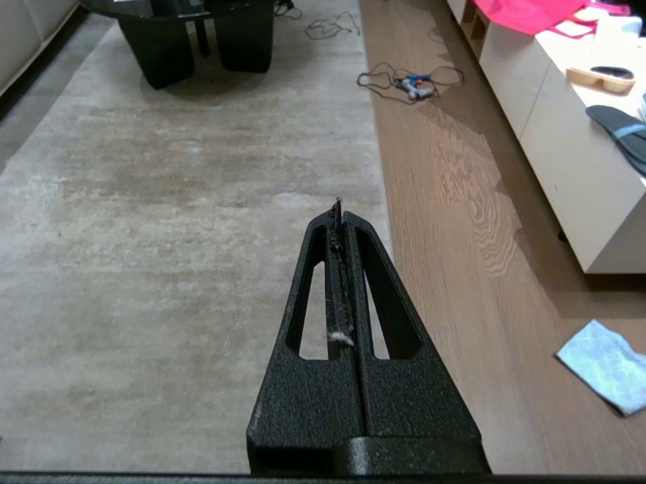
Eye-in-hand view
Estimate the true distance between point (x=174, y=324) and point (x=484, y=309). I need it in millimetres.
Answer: 856
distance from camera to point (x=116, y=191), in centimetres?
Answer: 151.5
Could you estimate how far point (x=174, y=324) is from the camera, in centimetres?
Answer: 116.6
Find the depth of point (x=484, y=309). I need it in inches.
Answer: 47.6
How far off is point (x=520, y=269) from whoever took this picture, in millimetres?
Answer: 1306
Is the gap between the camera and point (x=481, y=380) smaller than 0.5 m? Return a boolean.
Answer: false
